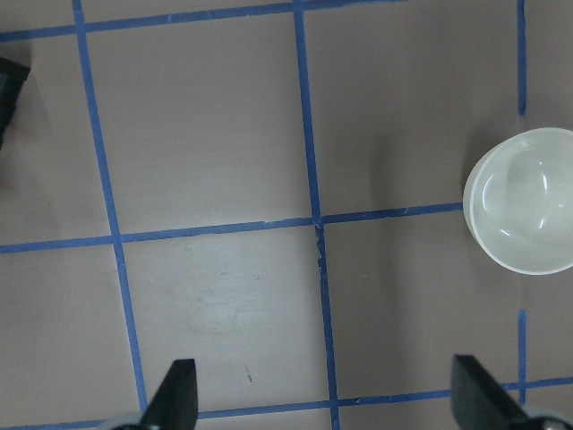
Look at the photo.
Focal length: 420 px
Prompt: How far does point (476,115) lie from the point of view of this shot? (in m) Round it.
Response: about 0.47 meters

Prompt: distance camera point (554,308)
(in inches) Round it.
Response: about 20 inches

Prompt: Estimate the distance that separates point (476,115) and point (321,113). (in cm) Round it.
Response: about 18 centimeters

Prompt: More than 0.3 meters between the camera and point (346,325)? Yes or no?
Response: yes

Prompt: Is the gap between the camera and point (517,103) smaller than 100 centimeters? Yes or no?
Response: yes

